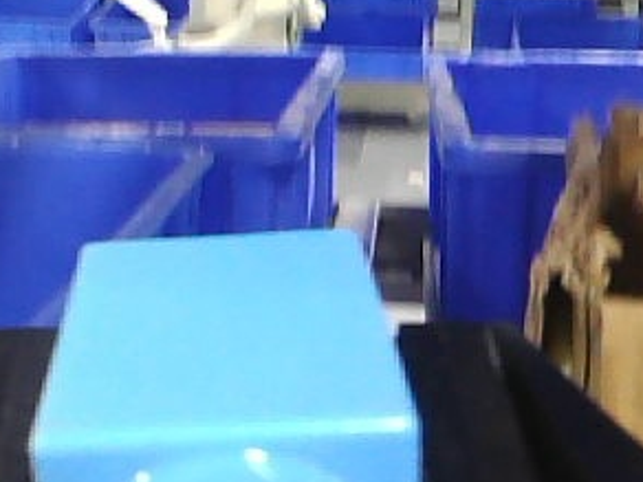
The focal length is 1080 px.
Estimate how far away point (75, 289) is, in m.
0.109
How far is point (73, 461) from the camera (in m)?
0.085
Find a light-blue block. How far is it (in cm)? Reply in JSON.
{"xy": [230, 463], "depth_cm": 8.6}
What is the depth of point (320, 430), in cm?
8.7
